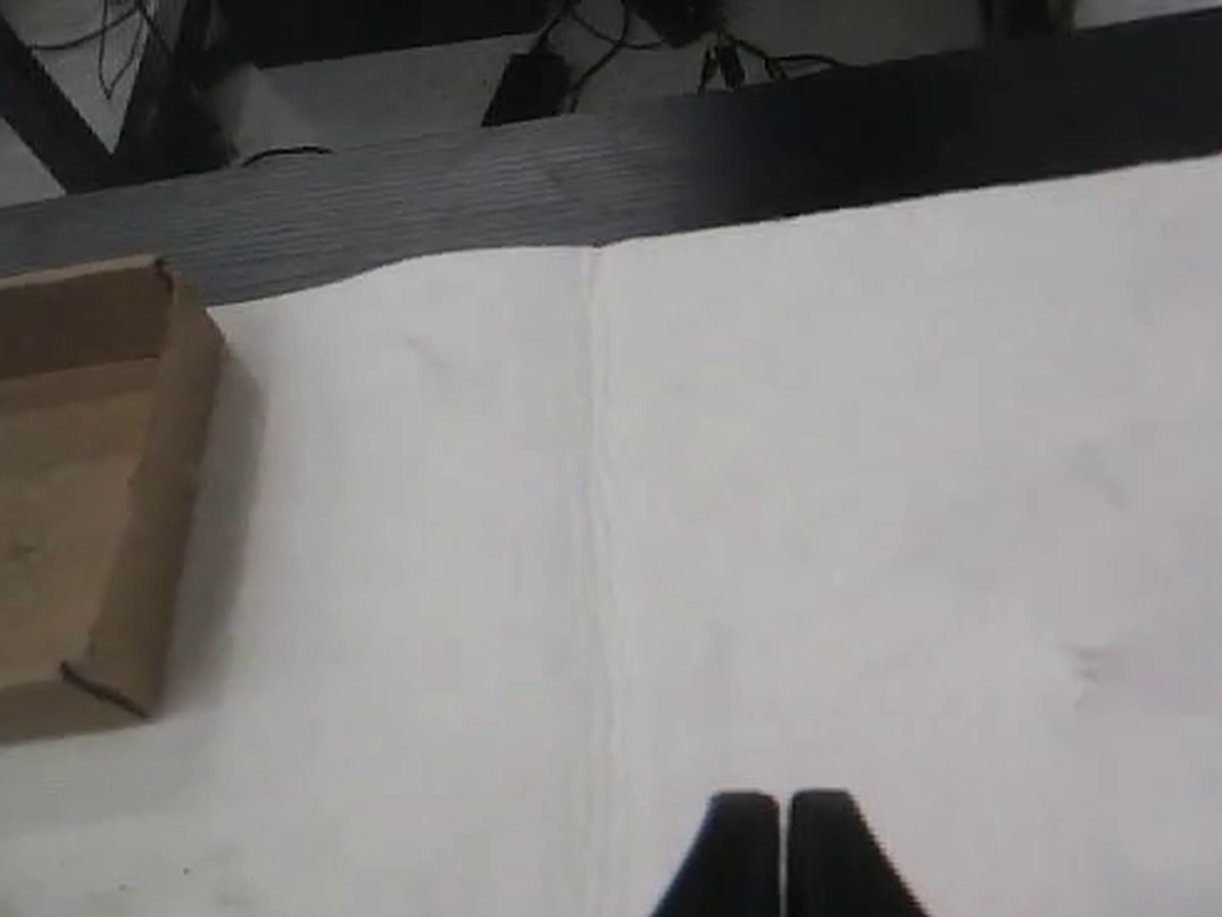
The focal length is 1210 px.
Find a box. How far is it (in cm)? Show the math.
Pixel: (85, 498)
Opposite edges: (105, 262), (105, 729)
Size in pixels = 729 − 262 = 467 px
Physical size ≈ 15.8 cm
Depth = focal length × physical size ÷ size in pixels = 1210 × 15.8 ÷ 467 = 40.9 cm
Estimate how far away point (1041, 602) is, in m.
0.343
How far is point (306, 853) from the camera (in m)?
0.341
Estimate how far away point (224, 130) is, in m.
1.606
